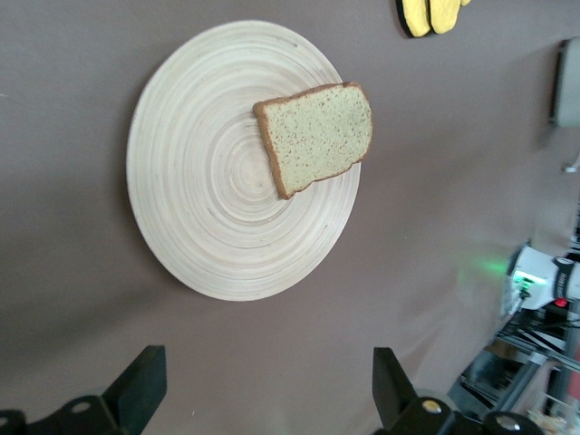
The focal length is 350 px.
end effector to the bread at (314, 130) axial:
25.9 centimeters.
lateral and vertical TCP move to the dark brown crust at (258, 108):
2.7 centimeters left, 16.4 centimeters up.
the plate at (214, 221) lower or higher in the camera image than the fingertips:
Higher.
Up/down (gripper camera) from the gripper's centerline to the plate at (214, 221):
Up.
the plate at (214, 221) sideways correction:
7.6 centimeters left.
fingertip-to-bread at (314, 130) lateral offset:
3.6 centimeters right.
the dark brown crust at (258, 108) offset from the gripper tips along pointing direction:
22.7 centimeters.
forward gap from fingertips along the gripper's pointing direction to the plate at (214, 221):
22.3 centimeters.
